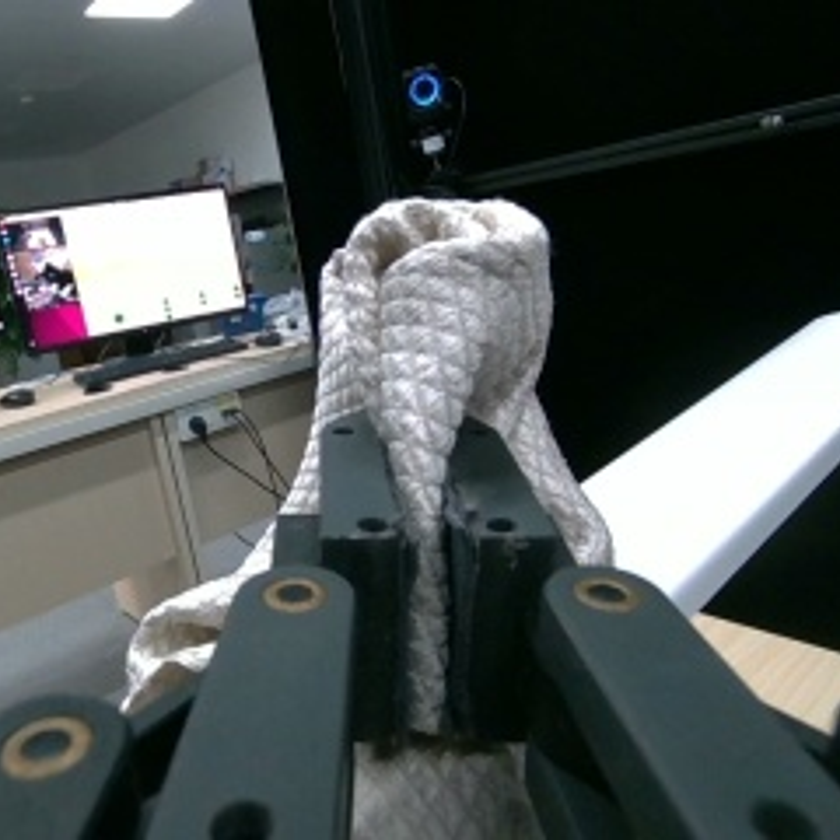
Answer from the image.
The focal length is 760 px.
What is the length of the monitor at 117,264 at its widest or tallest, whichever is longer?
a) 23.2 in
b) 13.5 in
a
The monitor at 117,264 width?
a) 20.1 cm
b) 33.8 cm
b
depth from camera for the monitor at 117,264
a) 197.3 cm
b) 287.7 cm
a
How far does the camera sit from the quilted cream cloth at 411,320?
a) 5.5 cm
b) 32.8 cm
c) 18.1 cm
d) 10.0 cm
d
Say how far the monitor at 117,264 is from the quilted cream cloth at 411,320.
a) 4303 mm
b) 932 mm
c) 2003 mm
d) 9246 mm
c
